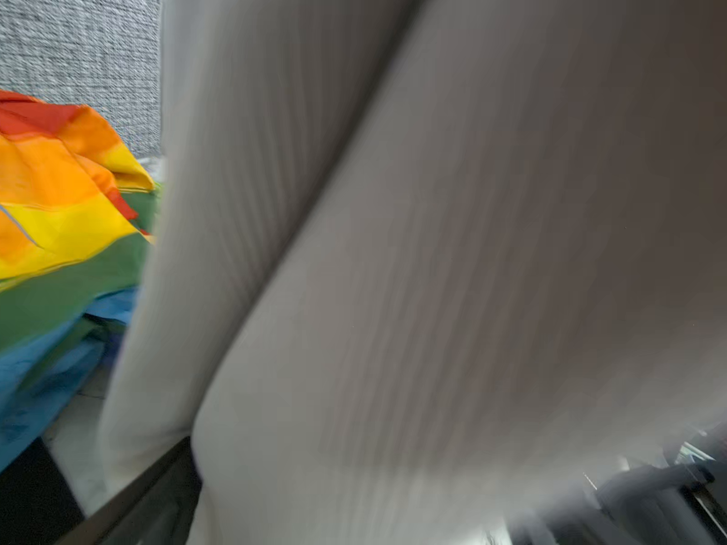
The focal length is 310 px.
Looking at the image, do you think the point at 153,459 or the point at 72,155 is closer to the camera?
the point at 153,459

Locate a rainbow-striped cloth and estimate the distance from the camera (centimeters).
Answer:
(17, 212), 20.7 centimeters

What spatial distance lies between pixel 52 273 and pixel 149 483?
216 mm

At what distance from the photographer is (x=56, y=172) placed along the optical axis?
0.793ft

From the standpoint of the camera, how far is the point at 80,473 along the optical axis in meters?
0.204

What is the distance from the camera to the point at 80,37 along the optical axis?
39.3 cm

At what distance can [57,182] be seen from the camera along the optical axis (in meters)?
0.239

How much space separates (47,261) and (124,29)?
0.417 metres

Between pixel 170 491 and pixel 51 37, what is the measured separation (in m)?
0.559

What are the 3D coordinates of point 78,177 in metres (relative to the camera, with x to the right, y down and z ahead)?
(-0.249, -0.077, 0.252)

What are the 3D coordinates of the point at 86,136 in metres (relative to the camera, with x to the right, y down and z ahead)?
(-0.285, -0.131, 0.299)

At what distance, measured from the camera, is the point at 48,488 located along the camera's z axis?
0.189 metres

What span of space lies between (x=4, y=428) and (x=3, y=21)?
419mm

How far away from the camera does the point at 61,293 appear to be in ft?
0.619

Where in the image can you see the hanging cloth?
[418,236]

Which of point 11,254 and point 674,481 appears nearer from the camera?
point 11,254

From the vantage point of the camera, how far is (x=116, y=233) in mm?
242

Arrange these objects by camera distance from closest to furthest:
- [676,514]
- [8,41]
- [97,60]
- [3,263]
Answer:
[3,263], [676,514], [8,41], [97,60]

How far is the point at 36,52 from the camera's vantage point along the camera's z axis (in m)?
0.360
